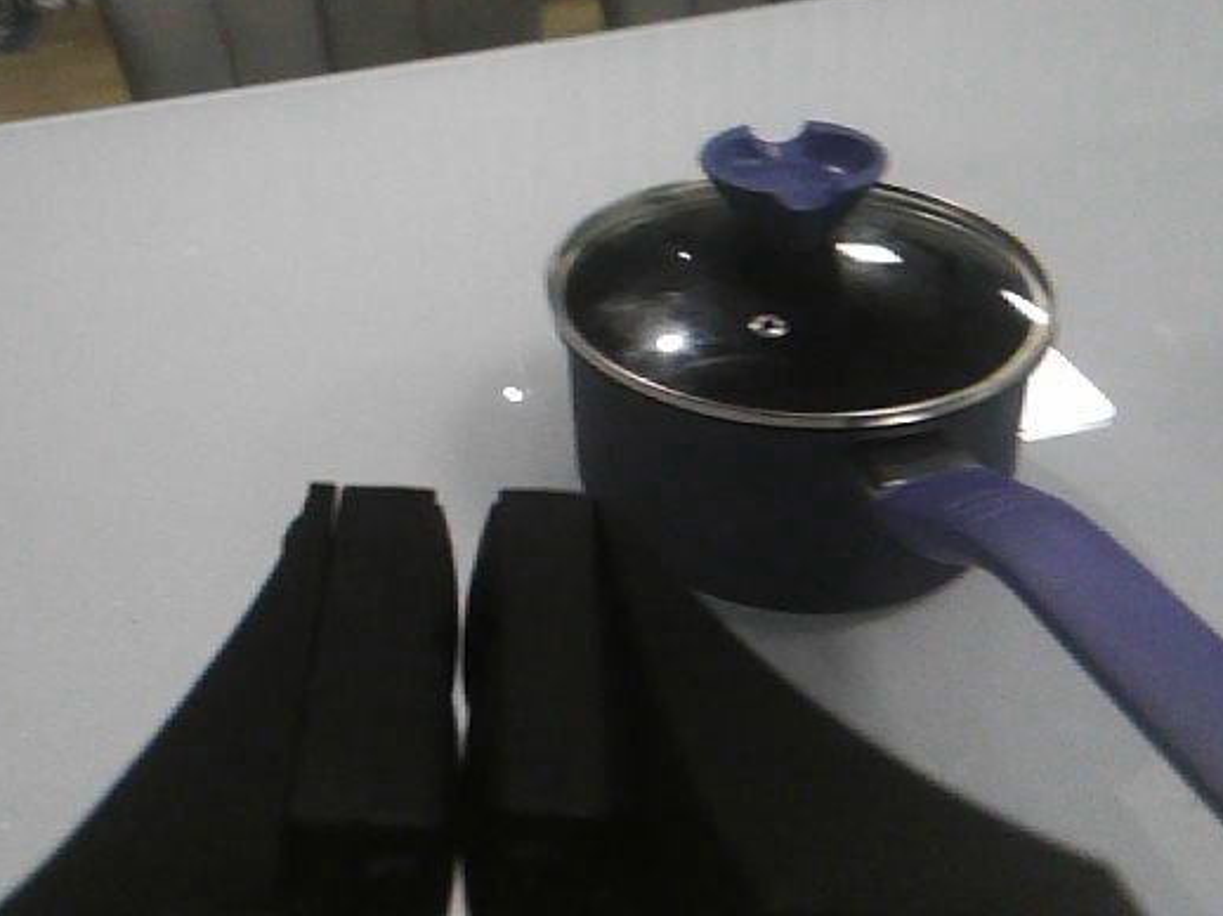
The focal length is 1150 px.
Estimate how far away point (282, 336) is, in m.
0.584
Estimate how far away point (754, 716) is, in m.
0.079
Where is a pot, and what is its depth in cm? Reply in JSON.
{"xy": [858, 478], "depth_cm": 34.5}
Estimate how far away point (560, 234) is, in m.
0.649
